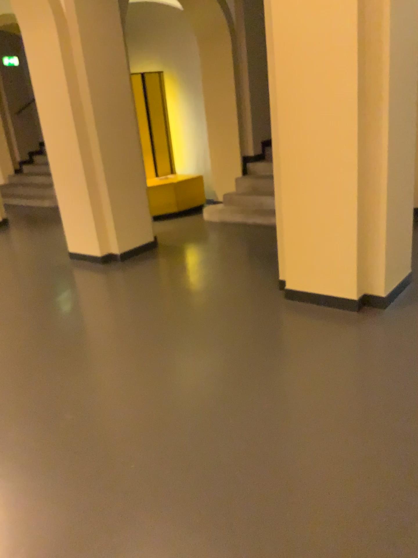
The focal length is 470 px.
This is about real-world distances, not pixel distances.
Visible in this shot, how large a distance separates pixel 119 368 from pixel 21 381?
0.58 m

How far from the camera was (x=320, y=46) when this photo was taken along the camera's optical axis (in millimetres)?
2783

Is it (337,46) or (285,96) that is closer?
(337,46)

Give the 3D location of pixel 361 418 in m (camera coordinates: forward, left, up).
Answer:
(2.15, -0.70, -0.67)

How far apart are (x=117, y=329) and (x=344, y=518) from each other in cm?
206

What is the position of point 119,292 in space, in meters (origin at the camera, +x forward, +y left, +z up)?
(4.00, 0.75, -0.16)

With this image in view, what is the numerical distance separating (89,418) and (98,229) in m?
2.71

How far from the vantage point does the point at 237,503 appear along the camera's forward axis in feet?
5.78

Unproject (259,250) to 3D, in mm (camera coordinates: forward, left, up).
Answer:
(4754, -517, 225)

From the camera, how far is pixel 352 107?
109 inches

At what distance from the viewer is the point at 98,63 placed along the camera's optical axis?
4379 mm

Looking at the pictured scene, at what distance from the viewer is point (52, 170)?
4.86m

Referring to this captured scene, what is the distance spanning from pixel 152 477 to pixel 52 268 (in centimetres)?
337

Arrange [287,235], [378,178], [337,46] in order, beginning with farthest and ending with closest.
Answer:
[287,235], [378,178], [337,46]

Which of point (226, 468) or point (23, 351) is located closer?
point (226, 468)

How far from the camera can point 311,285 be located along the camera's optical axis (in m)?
3.36

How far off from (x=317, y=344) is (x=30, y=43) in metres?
3.77

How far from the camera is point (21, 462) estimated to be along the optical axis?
2.11m

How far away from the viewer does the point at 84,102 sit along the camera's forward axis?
14.4ft

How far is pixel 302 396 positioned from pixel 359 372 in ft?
1.23

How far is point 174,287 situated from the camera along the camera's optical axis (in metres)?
3.99

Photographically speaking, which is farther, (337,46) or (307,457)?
(337,46)

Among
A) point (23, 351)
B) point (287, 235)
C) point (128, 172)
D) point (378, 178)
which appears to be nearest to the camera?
point (378, 178)
